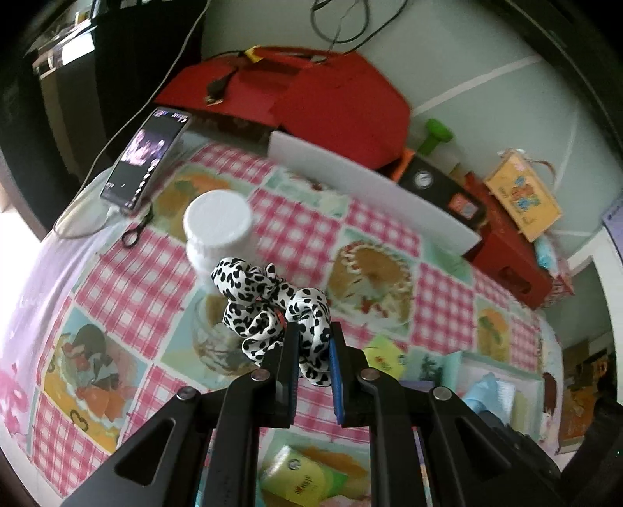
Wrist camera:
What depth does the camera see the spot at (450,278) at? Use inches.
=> 12.7 in
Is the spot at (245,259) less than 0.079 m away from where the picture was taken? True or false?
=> false
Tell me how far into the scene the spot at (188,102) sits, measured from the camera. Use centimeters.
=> 33.6 cm
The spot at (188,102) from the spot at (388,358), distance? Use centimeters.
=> 53.0 cm
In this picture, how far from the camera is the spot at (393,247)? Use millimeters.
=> 316 mm
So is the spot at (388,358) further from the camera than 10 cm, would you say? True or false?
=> true
